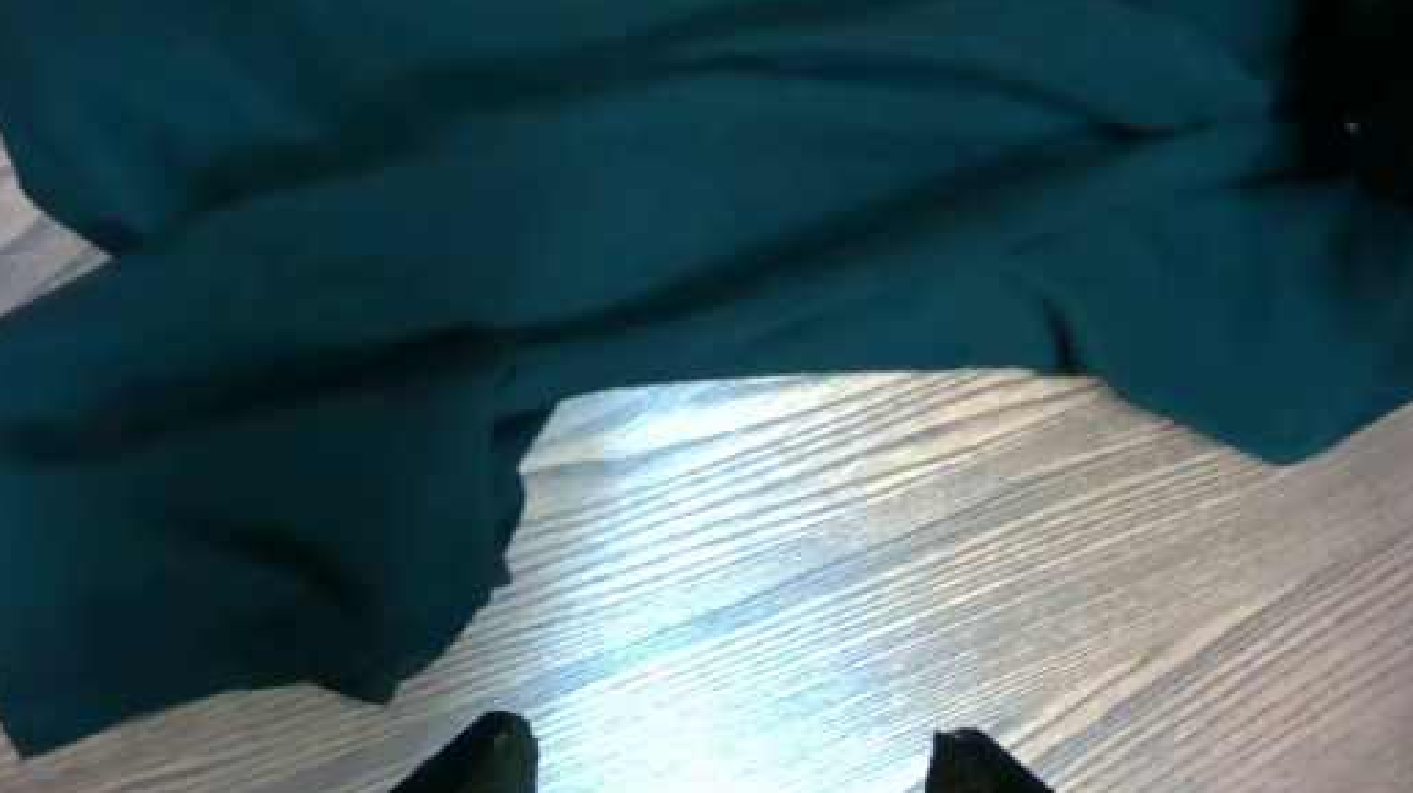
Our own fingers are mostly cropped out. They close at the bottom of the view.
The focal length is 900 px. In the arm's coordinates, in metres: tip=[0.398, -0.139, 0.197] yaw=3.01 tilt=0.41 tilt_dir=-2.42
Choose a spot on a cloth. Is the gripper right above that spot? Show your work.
Cloth: at (476, 182)
Where the gripper would land: (562, 454)
Gap right in the image ≈ -0.025 m
Gap up in the image ≈ 0.082 m
Image right, in the arm's axes = (cos(yaw), sin(yaw)) = (cos(3.01), sin(3.01)) = (-0.991, 0.131)
Image up, in the arm's axes = (-sin(yaw), cos(yaw)) = (-0.131, -0.991)
Move = gap right × image right + gap up × image up = -0.025 × (-0.991, 0.131) + 0.082 × (-0.131, -0.991) = (0.014, -0.085) m
Goal = tip + move = (0.398, -0.139) + (0.014, -0.085) = (0.412, -0.224) m
Distance to move = √(0.014² + (-0.085)²) = 0.086 m
Lined up (within 0.02 m)? 0.086 ≥ 0.02, so no
